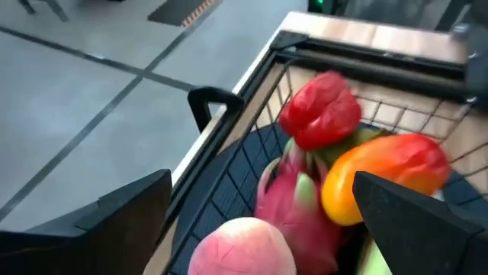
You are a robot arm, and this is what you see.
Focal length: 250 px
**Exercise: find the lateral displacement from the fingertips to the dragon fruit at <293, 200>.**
right by 3.1 cm

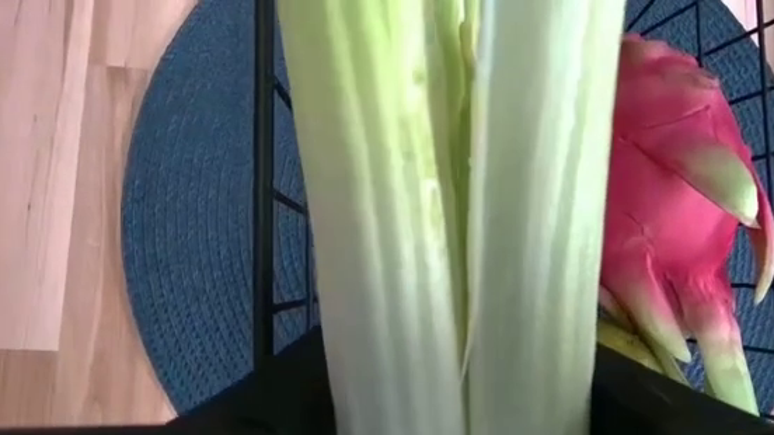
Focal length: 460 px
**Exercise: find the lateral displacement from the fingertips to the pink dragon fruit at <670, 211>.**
right by 9.1 cm

